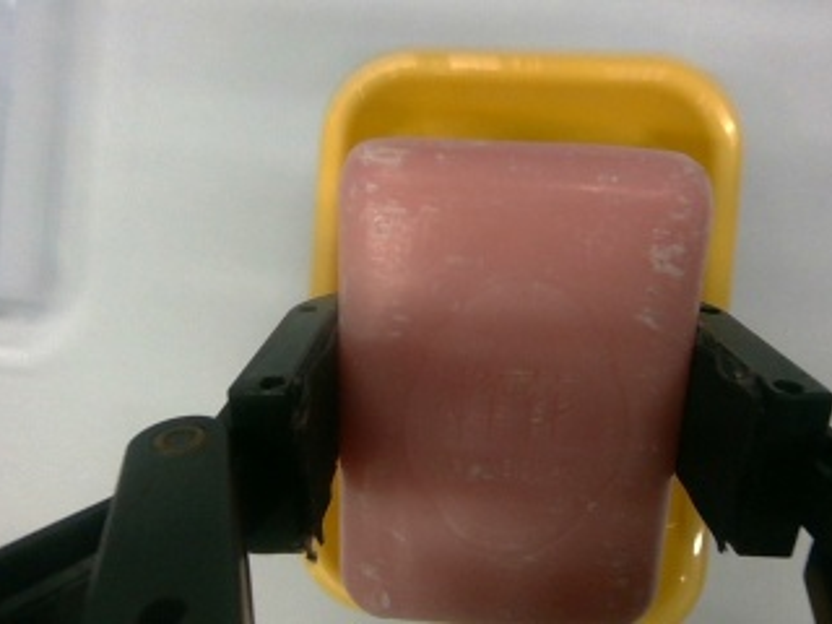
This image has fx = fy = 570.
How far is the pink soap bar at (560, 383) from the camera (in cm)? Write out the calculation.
True size: about 5.0 cm
Endpoints: (341, 376), (684, 388)
Size in pixels = sqrt((684 - 341)^2 + (388 - 376)^2) = 343 px
Distance = focal length * true size / size in pixels = 570 * 5.0 / 343 = 8.3 cm
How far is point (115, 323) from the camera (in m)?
0.18
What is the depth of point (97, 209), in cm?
17.6
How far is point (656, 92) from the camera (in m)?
0.12
